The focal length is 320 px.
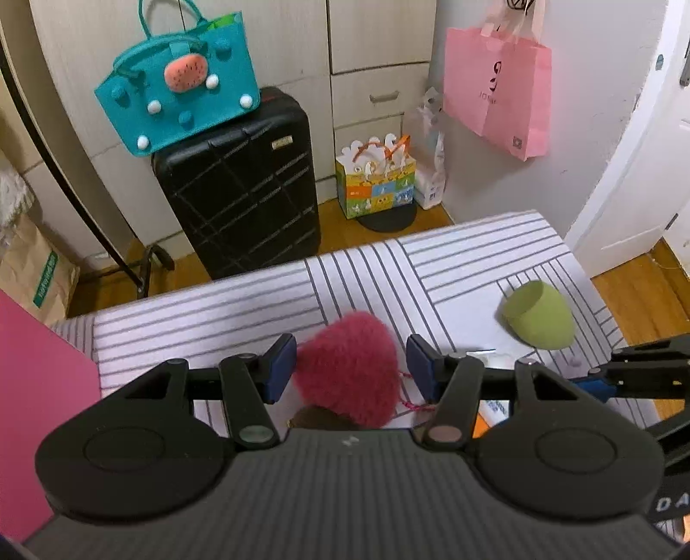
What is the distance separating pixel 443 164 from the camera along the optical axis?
3.193ft

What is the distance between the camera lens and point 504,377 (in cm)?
8.6

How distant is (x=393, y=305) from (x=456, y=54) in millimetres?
722

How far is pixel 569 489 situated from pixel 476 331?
0.549ft

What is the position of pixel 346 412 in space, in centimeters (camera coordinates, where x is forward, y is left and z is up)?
(13.8, 0.1, -6.8)

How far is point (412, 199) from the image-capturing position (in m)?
1.117

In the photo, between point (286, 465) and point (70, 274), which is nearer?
point (286, 465)

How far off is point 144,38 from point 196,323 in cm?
67.9

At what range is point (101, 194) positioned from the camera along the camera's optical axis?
0.856 metres

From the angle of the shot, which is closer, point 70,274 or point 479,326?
point 479,326

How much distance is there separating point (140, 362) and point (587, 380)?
0.271 m

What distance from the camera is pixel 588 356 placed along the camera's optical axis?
177mm

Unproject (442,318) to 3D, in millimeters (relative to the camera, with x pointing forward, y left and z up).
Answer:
(200, -61, -34)

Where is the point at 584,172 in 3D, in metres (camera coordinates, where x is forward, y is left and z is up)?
(0.507, -0.485, 0.191)

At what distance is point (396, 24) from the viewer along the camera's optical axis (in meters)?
0.697

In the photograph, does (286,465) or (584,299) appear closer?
(286,465)

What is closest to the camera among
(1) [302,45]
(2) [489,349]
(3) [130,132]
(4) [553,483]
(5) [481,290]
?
(4) [553,483]

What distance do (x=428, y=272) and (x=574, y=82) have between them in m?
0.571

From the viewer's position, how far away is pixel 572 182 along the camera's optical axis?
546 mm

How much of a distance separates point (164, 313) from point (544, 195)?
0.766 meters

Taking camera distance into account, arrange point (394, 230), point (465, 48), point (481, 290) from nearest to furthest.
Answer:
1. point (481, 290)
2. point (465, 48)
3. point (394, 230)

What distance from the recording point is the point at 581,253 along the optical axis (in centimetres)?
72.4

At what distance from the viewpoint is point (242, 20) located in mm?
537
